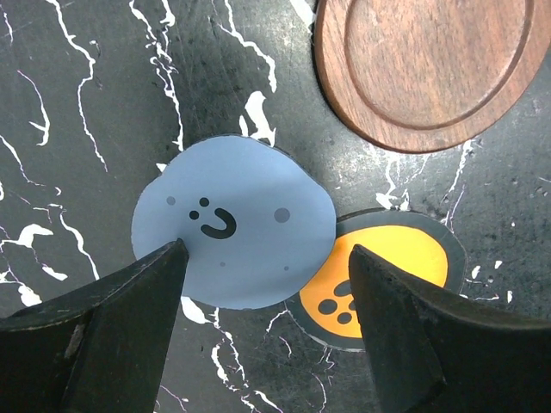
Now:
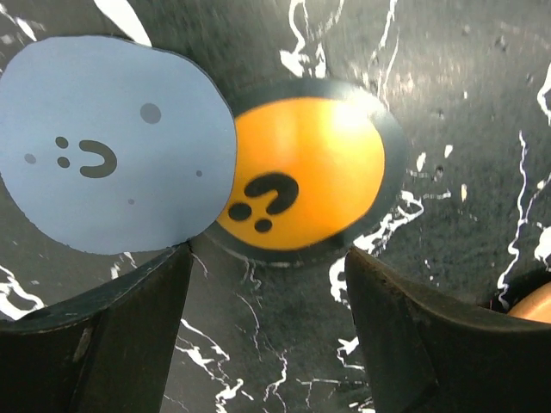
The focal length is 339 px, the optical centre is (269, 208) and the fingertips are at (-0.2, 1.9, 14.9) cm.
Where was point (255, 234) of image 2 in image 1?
[336, 324]
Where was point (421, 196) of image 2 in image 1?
[474, 298]
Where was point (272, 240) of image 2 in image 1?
[349, 330]
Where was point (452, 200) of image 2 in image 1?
[499, 302]
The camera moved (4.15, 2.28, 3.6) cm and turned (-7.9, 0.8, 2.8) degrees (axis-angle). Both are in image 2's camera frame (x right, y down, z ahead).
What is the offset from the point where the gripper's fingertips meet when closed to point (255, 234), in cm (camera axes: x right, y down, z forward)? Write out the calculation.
In image 1: (336, 324)
Lens distortion: small
Corrected for the turn = (336, 324) rotated by (7.9, -0.8, -2.8) degrees = (333, 270)
Parallax in x = 333 - 255 = 78 px
Pixels from centre = 333 - 269 = 64 px
Depth = (focal length · move right - pixels from centre · move ahead) / parallax = (339 · 4.15 - 64 · 3.6) / 78 = (1406.85 - 230.4) / 78 = 1176.45 / 78 = 15.1 cm
Right of the camera = (x - centre x) · depth / focal length = (255 - 269) · 15.1 / 339 = -0.6 cm
Down from the camera = (y - centre y) · depth / focal length = (234 - 208) · 15.1 / 339 = 1.2 cm
Offset = (right, down, depth) - fingertips = (-0.6, 1.2, 15.1) - (-0.2, 1.9, 14.9) = (-0.4, -0.7, 0.2) cm
Between the fingers? maybe
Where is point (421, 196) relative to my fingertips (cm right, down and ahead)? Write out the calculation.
In image 1: (474, 298)
Lens distortion: small
Corrected for the turn = (474, 298) rotated by (7.9, -0.8, -2.8) degrees = (466, 239)
Parallax in x = 466 - 421 = 45 px
Pixels from centre = 466 - 269 = 197 px
Depth = (focal length · move right - pixels from centre · move ahead) / parallax = (339 · 4.15 - 197 · 3.6) / 45 = (1406.85 - 709.2) / 45 = 697.65 / 45 = 15.5 cm
Right of the camera = (x - centre x) · depth / focal length = (421 - 269) · 15.5 / 339 = 6.9 cm
Down from the camera = (y - centre y) · depth / focal length = (196 - 208) · 15.5 / 339 = -0.5 cm
Offset = (right, down, depth) - fingertips = (6.9, -0.5, 15.5) - (-0.2, 1.9, 14.9) = (7.1, -2.4, 0.6) cm
Between the fingers? no
